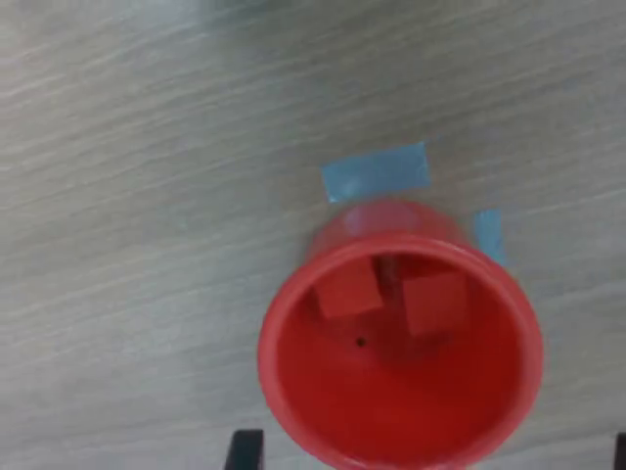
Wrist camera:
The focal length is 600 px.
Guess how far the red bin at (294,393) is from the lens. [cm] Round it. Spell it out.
Twenty-two centimetres
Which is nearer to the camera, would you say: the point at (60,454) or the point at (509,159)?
The point at (509,159)
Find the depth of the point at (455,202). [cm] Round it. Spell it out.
Twenty-six centimetres
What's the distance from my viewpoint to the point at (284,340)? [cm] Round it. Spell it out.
Twenty-one centimetres
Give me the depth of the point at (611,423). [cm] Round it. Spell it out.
Twenty-nine centimetres
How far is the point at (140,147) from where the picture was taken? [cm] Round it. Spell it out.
Twenty-six centimetres
